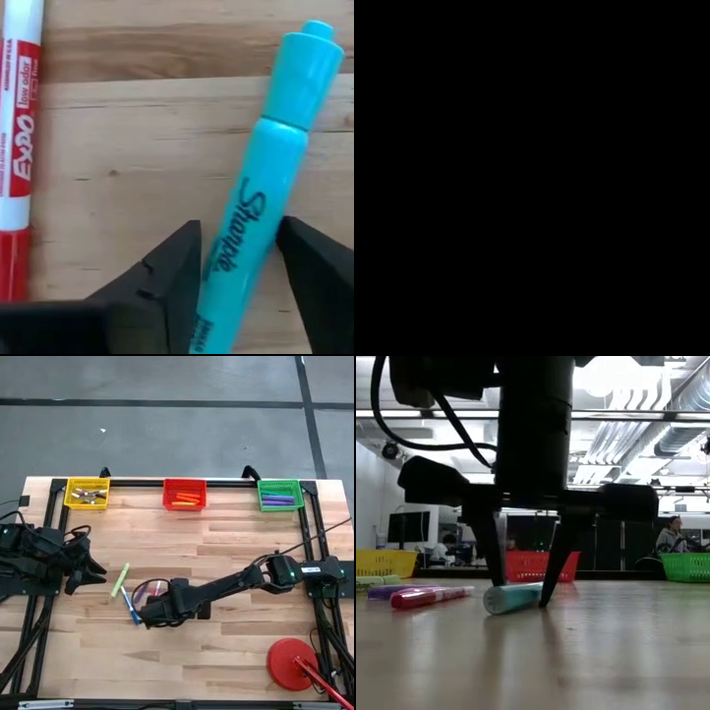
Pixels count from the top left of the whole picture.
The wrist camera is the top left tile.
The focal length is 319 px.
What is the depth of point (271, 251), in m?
0.107
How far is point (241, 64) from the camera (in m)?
0.101
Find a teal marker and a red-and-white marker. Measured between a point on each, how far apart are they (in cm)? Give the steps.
Teal marker: pixel (262, 187), depth ≈ 9.3 cm
Red-and-white marker: pixel (16, 128), depth ≈ 9.8 cm
Gap in the image plane ≈ 7.8 cm
Depth gap = 9.8 − 9.3 = 0.5 cm
Distance = √(gap in the image plane² + depth gap²) = √(7.8² + 0.5²) = 7.8 cm
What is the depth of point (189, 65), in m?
0.102
